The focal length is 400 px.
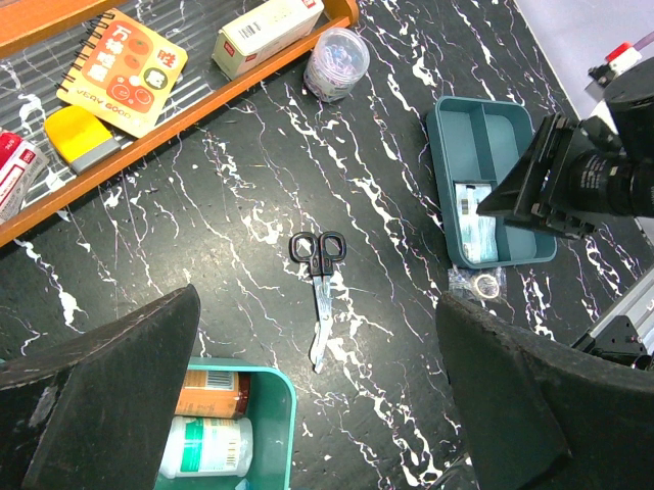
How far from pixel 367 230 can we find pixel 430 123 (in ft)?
0.53

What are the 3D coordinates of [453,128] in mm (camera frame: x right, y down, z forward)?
(174, -156, 519)

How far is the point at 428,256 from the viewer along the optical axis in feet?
1.55

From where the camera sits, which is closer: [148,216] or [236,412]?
[236,412]

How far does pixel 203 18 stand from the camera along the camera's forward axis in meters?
0.43

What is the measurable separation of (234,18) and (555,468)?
1.604 ft

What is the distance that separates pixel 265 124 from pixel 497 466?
1.299 ft

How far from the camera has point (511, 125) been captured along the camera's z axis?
0.56m

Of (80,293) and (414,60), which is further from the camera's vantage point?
(414,60)

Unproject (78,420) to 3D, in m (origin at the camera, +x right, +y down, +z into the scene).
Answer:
(-0.047, 0.033, 0.076)

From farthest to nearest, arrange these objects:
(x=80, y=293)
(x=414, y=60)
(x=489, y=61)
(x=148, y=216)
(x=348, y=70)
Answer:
(x=489, y=61) > (x=414, y=60) > (x=348, y=70) > (x=148, y=216) > (x=80, y=293)

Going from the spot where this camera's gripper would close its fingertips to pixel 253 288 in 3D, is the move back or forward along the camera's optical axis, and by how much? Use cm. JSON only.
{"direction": "forward", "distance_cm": 24.6}

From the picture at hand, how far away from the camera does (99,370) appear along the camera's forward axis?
0.08 meters

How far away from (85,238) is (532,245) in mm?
523

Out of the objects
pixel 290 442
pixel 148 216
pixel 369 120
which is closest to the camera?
pixel 290 442

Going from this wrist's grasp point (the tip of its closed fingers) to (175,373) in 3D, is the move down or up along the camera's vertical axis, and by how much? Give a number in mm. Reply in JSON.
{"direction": "down", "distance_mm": 21}

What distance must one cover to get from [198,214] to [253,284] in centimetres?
8.6

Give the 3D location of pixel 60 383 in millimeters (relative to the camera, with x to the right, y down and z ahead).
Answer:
(-47, 25, 71)

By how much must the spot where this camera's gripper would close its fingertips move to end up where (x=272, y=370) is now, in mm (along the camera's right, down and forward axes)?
(-29, 62, 115)

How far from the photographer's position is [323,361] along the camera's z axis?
1.334 feet

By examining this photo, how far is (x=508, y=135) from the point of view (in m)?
0.55

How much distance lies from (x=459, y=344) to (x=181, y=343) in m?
0.09

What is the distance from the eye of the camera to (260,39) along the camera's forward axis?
381 millimetres

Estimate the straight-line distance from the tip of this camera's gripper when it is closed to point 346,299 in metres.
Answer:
0.28

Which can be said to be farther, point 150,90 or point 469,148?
point 469,148

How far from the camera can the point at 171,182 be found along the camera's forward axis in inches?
15.19

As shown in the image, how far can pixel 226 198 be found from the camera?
1.317ft
